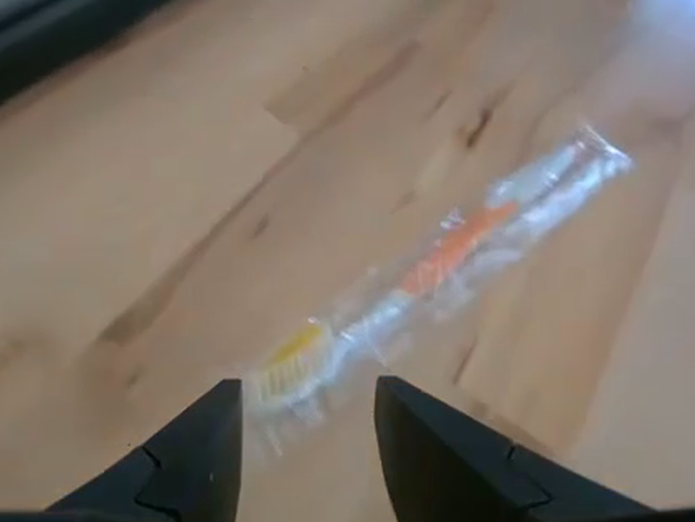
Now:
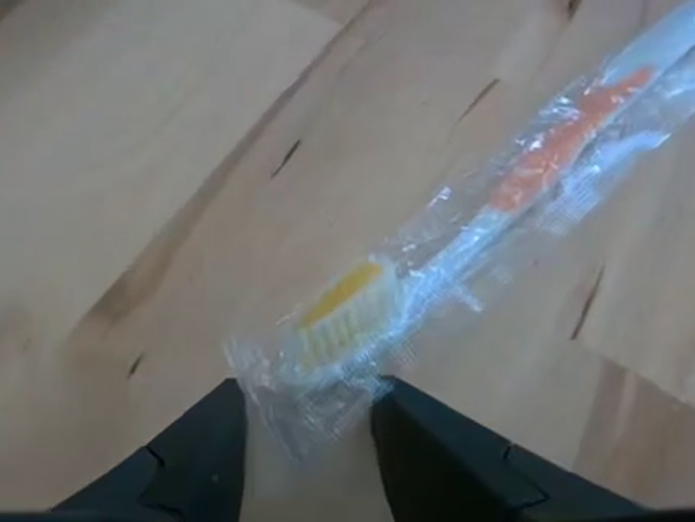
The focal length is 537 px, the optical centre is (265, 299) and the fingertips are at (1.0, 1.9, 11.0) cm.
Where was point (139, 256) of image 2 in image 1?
[142, 296]
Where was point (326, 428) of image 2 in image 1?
[282, 445]
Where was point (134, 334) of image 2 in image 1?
[136, 355]
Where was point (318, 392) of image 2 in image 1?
[275, 418]
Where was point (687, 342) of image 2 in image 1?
[532, 390]
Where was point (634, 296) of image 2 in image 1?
[496, 358]
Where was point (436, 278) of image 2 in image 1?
[359, 339]
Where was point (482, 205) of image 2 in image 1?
[394, 288]
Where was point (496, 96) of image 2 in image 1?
[412, 203]
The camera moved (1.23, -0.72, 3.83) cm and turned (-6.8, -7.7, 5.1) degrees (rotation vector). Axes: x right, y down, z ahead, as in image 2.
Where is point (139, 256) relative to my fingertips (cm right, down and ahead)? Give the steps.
Same point in image 1: (142, 296)
Lens distortion: small
With the camera's turn undone = (142, 296) rotated by (6.8, 7.7, -5.1) degrees = (213, 240)
Shift in x = 213 - 139 = 74 px
Pixels from centre = 213 - 265 = -52 px
Depth = (focal length * move right - pixels from centre * move ahead) / shift = (537 * 1.23 - (-52) * 3.83) / 74 = (660.51 - (-199.16)) / 74 = 859.67 / 74 = 11.6 cm
Right of the camera = (x - centre x) * depth / focal length = (139 - 265) * 11.6 / 537 = -2.7 cm
Down from the camera = (y - centre y) * depth / focal length = (256 - 299) * 11.6 / 537 = -0.9 cm
From the fingertips = (right, down, depth) - fingertips = (-2.7, -0.9, 11.6) - (1.0, 1.9, 11.0) = (-3.7, -2.8, 0.6) cm
If I closed now, would that point be between the fingertips? no
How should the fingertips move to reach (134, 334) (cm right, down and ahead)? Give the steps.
Same point in image 1: (136, 355)
Lens distortion: small
With the camera's turn undone = (136, 355) rotated by (6.8, 7.7, -5.1) degrees = (213, 298)
Shift in x = 213 - 134 = 79 px
Pixels from centre = 213 - 265 = -52 px
Depth = (focal length * move right - pixels from centre * move ahead) / shift = (537 * 1.23 - (-52) * 3.83) / 79 = (660.51 - (-199.16)) / 79 = 859.67 / 79 = 10.9 cm
Right of the camera = (x - centre x) * depth / focal length = (134 - 265) * 10.9 / 537 = -2.7 cm
Down from the camera = (y - centre y) * depth / focal length = (334 - 299) * 10.9 / 537 = 0.7 cm
From the fingertips = (right, down, depth) - fingertips = (-2.7, 0.7, 10.9) - (1.0, 1.9, 11.0) = (-3.7, -1.2, -0.1) cm
If I closed now, would that point be between the fingertips? maybe
